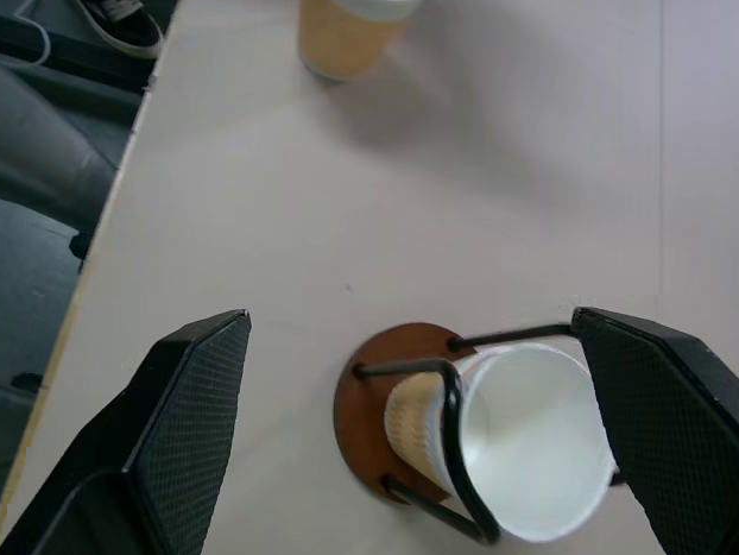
How far away does the point at (101,37) sit from the point where this was shot? -> 935 mm
How far away from the viewer does the point at (386,321) sit? -> 295 mm
I'm trying to figure out if the point at (650,239) or the point at (139,175) is closer to the camera. Which? -> the point at (139,175)
